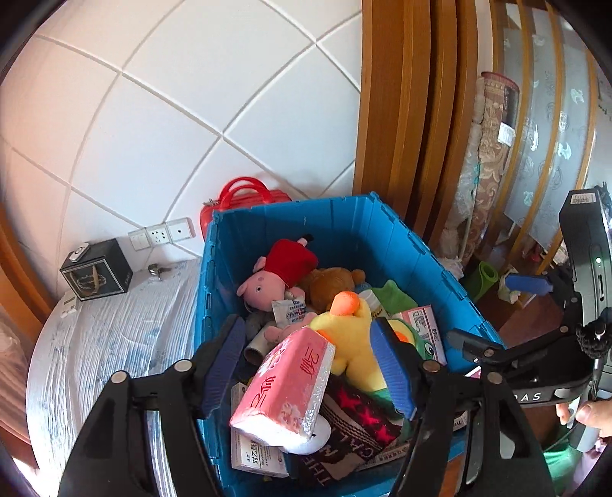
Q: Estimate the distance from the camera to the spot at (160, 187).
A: About 63.4 cm.
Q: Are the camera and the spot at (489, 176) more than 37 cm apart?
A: Yes.
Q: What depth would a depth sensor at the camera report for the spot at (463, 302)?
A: About 30.3 cm.
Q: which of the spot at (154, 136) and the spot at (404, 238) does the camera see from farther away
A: The spot at (154, 136).
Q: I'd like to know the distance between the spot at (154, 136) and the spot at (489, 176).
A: About 132.7 cm.
